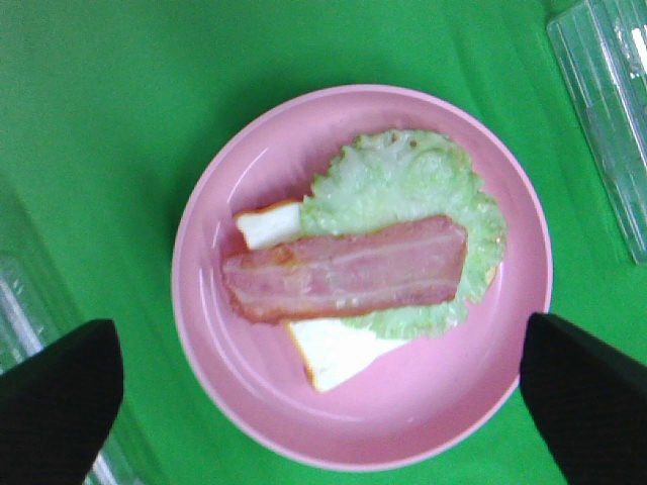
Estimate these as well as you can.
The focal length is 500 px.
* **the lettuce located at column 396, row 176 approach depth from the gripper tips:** 152 millimetres
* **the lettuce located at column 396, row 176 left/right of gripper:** Right
